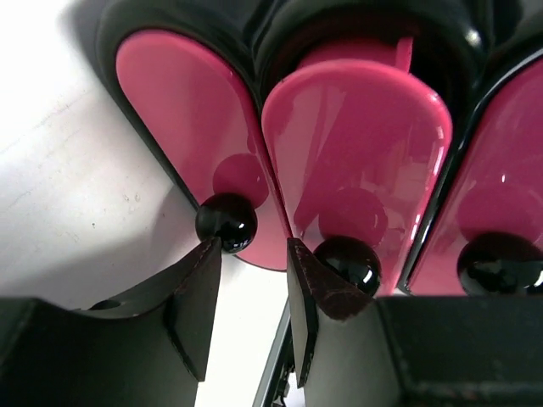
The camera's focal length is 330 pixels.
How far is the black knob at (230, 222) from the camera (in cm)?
15.4
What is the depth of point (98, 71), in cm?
11.9
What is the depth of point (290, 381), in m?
0.527
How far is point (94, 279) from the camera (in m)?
0.131
